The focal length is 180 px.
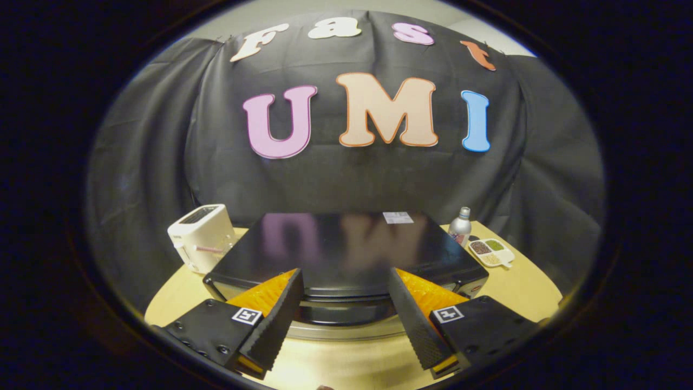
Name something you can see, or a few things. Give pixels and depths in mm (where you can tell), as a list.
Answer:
- black toaster oven (346, 246): 218 mm
- silvery handle bar (346, 330)
- light wooden table (520, 290)
- small white divided dish (491, 252): 394 mm
- white slot toaster (200, 235): 298 mm
- silver bottle (460, 223): 381 mm

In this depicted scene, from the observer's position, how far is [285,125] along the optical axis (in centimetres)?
53.5

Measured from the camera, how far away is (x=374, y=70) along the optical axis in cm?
44.4

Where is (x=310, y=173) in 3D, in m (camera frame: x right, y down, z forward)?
(-0.138, -0.115, 0.594)

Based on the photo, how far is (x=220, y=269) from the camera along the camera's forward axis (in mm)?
152

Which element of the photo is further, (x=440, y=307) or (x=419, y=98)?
(x=419, y=98)

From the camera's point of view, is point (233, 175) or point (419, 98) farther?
point (233, 175)

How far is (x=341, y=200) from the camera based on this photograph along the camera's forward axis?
2.082 feet

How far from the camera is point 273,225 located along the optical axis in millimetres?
272

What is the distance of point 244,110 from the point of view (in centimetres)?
50.3

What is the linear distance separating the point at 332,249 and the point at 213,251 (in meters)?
0.33

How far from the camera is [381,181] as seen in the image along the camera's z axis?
0.61 m

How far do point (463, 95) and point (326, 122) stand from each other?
55.9 cm

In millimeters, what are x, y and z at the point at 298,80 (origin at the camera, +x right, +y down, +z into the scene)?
(-187, -497, 465)

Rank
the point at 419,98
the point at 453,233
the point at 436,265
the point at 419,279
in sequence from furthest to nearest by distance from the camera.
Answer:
the point at 419,98
the point at 453,233
the point at 436,265
the point at 419,279

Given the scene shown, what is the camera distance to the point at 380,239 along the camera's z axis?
0.23m

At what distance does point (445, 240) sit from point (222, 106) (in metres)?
0.89

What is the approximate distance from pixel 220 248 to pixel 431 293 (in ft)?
1.64
